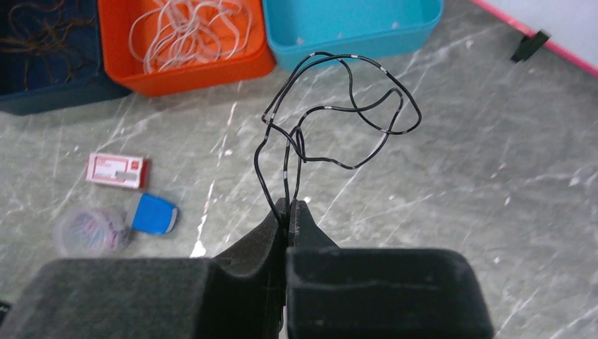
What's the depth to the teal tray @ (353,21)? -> ~372 mm
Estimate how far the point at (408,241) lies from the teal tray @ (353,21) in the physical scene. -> ~270 mm
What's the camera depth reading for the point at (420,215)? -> ~350 mm
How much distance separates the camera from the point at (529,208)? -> ~340 mm
